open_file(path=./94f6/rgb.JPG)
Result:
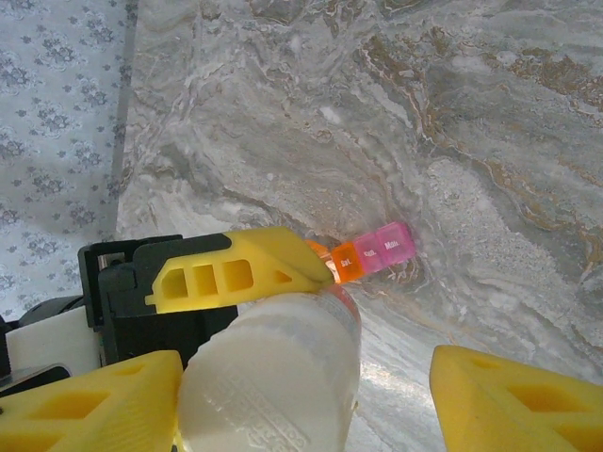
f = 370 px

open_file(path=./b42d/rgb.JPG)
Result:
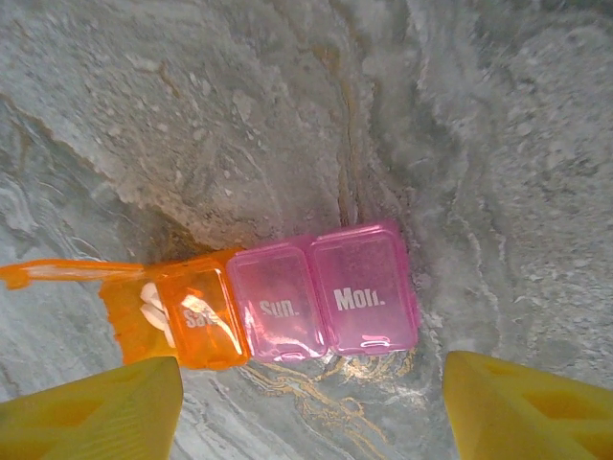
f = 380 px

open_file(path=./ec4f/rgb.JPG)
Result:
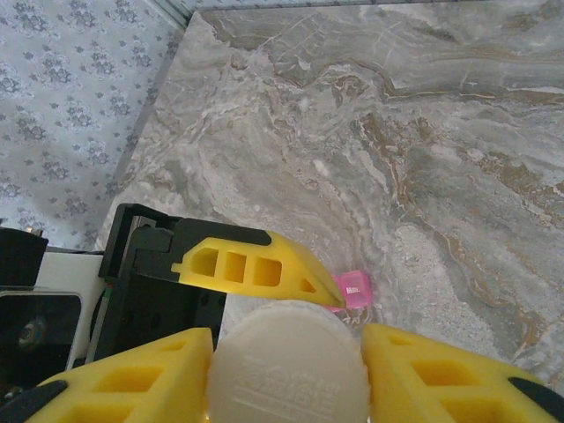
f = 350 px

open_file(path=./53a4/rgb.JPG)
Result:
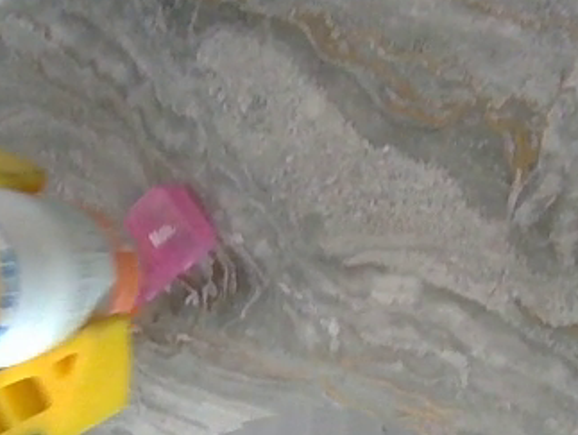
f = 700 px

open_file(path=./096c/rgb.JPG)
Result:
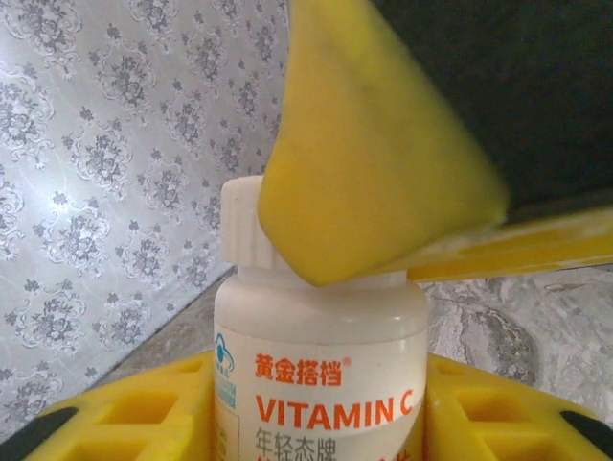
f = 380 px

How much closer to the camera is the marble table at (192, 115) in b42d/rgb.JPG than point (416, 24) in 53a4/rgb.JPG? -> 0.168m.
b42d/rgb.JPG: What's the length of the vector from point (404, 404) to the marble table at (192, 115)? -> 0.138m.
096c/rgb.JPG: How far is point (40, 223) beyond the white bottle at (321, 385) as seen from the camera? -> 0.294m.
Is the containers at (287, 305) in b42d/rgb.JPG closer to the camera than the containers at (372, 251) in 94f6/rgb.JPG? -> Yes.
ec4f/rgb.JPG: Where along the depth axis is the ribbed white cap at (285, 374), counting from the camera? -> 0.083m.
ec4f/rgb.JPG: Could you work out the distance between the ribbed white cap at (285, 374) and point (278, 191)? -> 0.426m.
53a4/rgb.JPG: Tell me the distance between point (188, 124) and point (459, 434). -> 0.201m.
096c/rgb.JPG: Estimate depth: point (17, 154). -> 0.330m.
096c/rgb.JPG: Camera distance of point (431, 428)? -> 0.071m.
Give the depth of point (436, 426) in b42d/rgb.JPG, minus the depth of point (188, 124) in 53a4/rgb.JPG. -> -0.214m.
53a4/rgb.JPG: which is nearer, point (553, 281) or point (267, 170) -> Point (553, 281).
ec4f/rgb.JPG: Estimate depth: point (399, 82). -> 0.448m.
